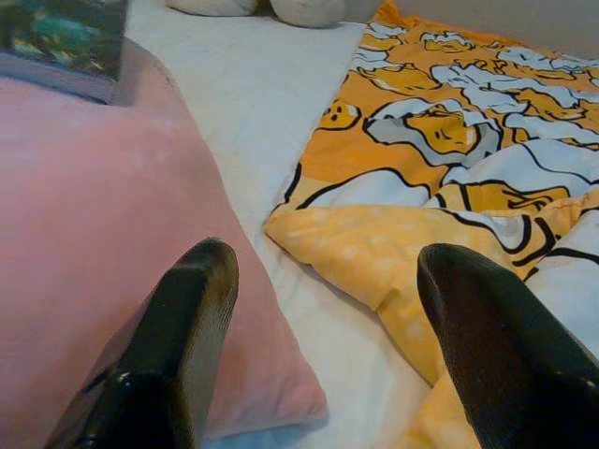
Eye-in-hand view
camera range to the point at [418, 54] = 81 centimeters.
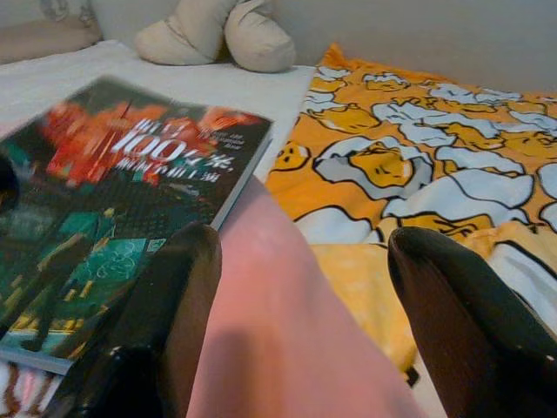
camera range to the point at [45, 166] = 19 centimeters.
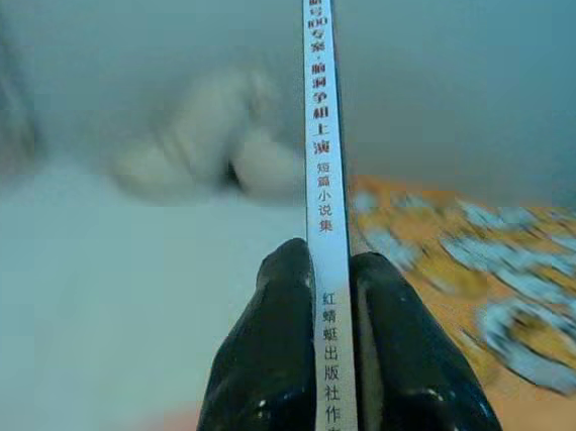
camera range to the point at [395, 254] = 77 centimeters.
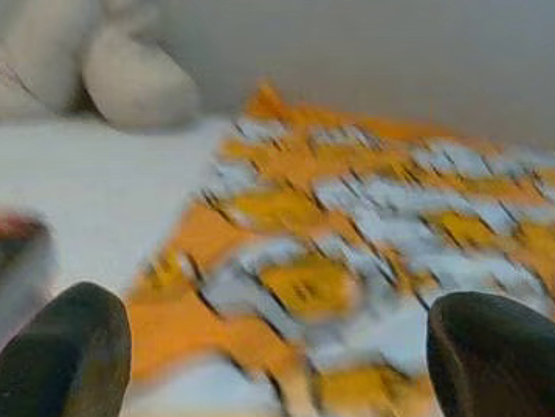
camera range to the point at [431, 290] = 59 centimeters.
